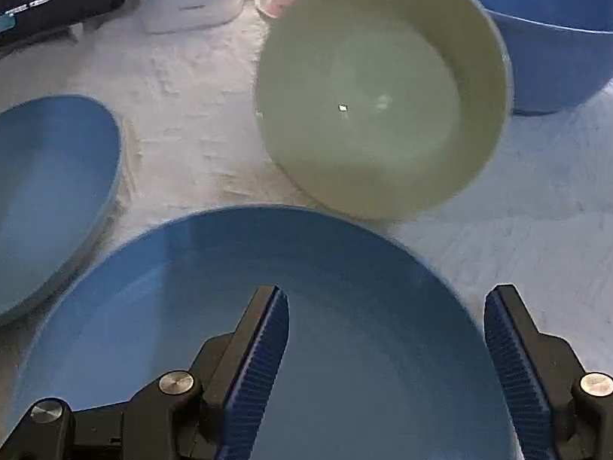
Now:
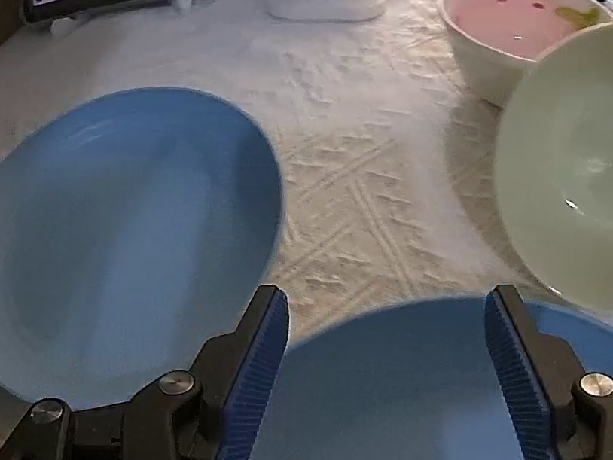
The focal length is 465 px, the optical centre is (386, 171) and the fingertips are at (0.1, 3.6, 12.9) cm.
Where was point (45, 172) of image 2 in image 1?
out of view
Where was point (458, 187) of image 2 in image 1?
[270, 141]
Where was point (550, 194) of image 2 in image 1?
[336, 134]
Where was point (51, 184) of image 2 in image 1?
out of view
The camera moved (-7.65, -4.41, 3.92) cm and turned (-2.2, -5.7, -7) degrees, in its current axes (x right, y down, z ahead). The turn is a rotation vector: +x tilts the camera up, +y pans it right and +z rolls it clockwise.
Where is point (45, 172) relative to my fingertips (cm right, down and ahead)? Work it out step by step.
Same point in image 1: out of view, so can't triangulate
Depth by eye ≈ 22.4 cm
Right of the camera ≈ -20.4 cm
Down from the camera ≈ 0.1 cm
From the fingertips = (right, down, depth) - fingertips = (-20.4, 0.1, 22.4) - (0.1, 3.6, 12.9) = (-20.5, -3.5, 9.5) cm
Between the fingers? no
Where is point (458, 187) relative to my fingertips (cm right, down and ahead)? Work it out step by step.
Same point in image 1: (270, 141)
Lens distortion: small
Corrected for the turn = (270, 141) rotated by (2.2, 5.7, 7) degrees = (323, 113)
Parallax in x = 323 - 458 = -135 px
Pixels from centre = 323 - 386 = -63 px
Depth = (focal length · move right - pixels from centre · move ahead) / parallax = (465 · (-7.65) - (-63) · 3.92) / (-135) = (-3557.25 - (-246.96)) / (-135) = -3310.29 / (-135) = 24.5 cm
Right of the camera = (x - centre x) · depth / focal length = (458 - 386) · 24.5 / 465 = 3.8 cm
Down from the camera = (y - centre y) · depth / focal length = (187 - 171) · 24.5 / 465 = 0.8 cm
From the fingertips = (right, down, depth) - fingertips = (3.8, 0.8, 24.5) - (0.1, 3.6, 12.9) = (3.7, -2.8, 11.6) cm
Between the fingers? no
